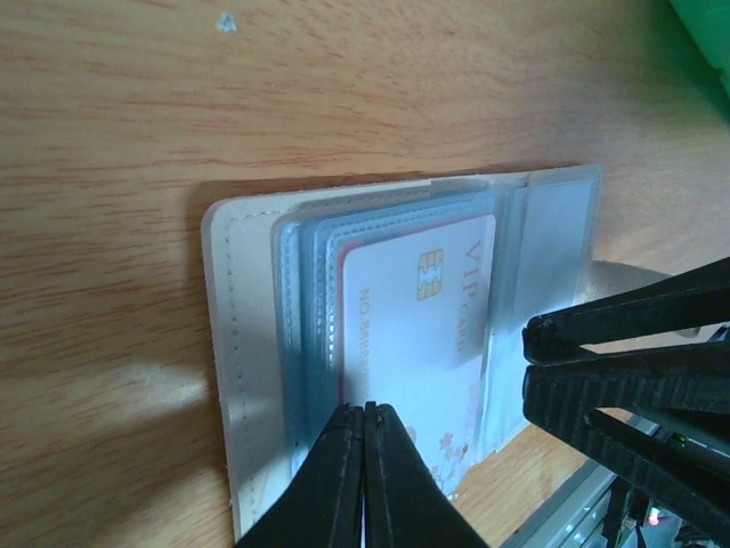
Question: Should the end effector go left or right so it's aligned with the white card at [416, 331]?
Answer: right

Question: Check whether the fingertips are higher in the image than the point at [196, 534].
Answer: yes

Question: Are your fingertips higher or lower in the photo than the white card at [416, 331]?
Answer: lower

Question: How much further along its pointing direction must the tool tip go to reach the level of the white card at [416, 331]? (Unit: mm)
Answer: 18

